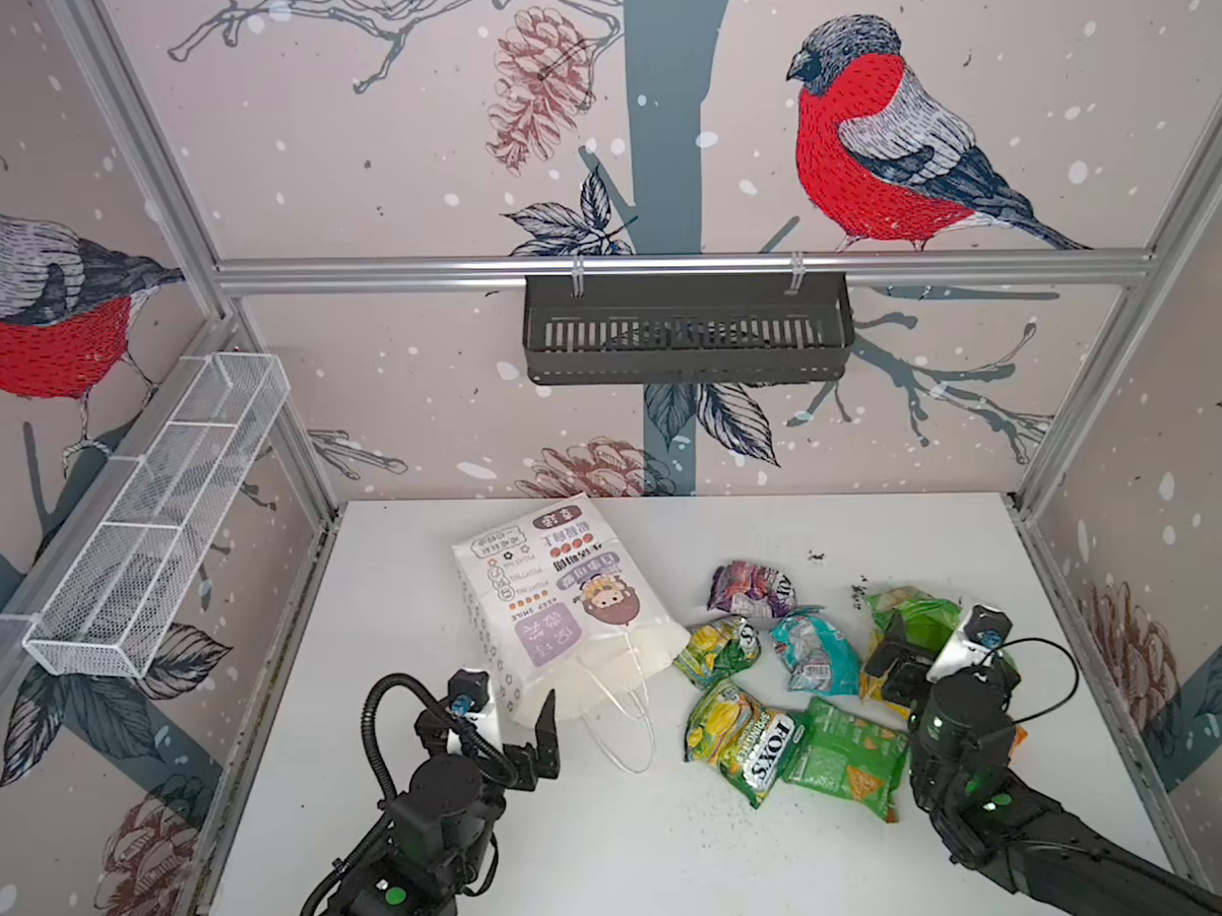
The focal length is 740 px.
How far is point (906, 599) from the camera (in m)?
0.962
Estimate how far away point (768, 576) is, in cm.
104.6
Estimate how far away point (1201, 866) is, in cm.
89.7
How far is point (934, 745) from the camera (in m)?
0.642
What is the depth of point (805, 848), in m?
0.873
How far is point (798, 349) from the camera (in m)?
0.938
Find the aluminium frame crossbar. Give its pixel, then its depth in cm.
(788, 273), 91.7 cm
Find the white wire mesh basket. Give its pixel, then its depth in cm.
(233, 399), 93.3 cm
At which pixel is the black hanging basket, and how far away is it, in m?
(572, 333), 0.950 m
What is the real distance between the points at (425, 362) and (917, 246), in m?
0.688
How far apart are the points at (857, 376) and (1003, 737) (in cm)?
63.4
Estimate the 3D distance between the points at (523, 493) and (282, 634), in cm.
43.5
